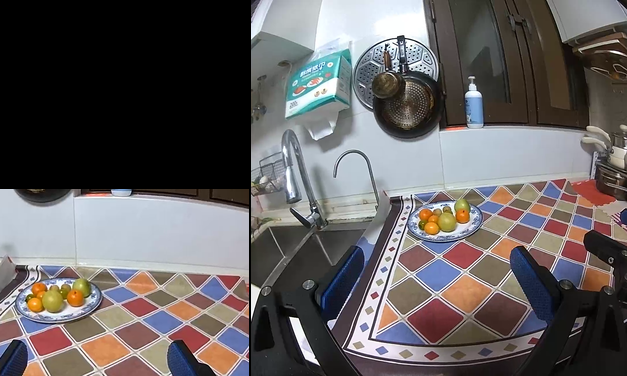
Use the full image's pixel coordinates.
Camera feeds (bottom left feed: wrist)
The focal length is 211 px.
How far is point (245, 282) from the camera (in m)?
0.566
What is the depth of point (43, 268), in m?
0.639
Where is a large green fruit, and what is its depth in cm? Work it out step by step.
Position in the image: (52, 301)
Edge pixels: (50, 290), (56, 312)
Size in pixels = √((56 − 50)² + (312 − 290)²) = 23 px
Physical size ≈ 5.3 cm
Distance from the camera = focal length × physical size ÷ size in pixels = 211 × 5.3 ÷ 23 = 48.6 cm
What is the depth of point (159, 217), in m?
0.553
